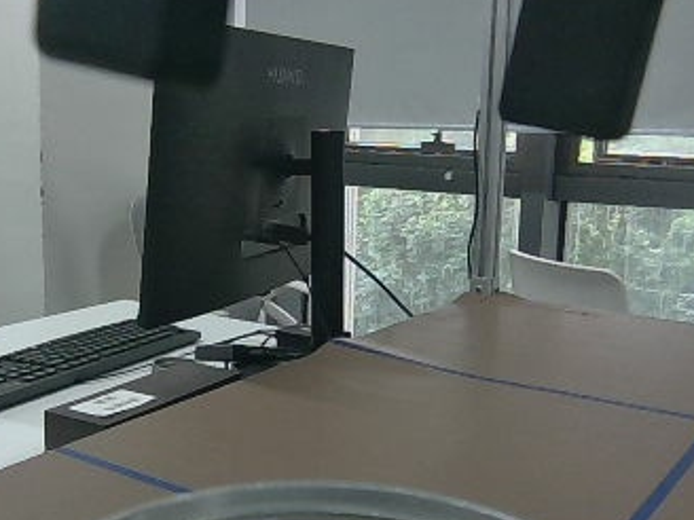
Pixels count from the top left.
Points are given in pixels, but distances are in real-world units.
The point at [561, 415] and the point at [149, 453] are 36.4cm apart.
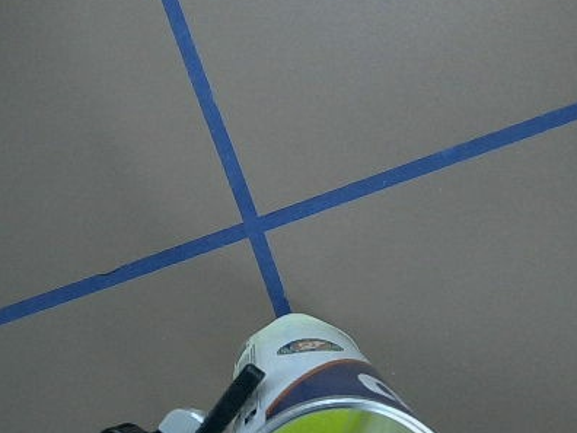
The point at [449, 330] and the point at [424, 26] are 18.4cm apart.
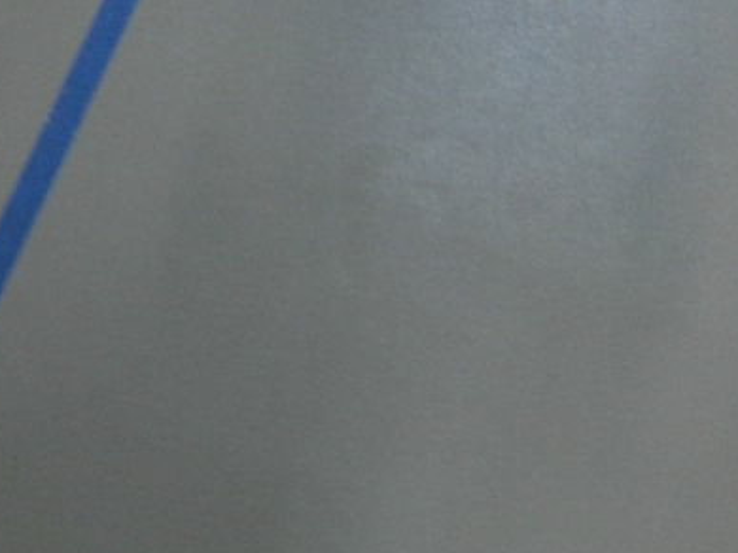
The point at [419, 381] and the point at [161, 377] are 8.2cm apart.
